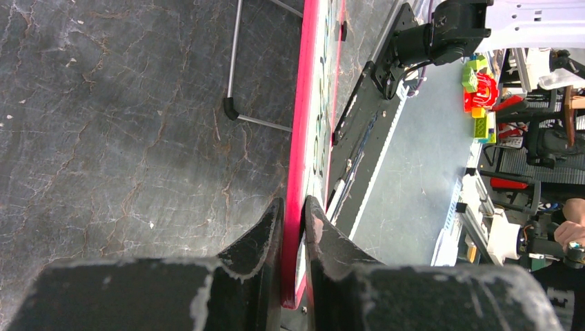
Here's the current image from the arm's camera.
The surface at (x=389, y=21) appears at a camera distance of 540 mm.
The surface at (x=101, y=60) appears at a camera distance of 247 mm.
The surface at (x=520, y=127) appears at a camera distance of 3822 mm.
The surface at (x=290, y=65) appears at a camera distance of 388 mm.
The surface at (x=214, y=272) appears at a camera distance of 34 mm.
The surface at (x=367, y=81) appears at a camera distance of 503 mm.
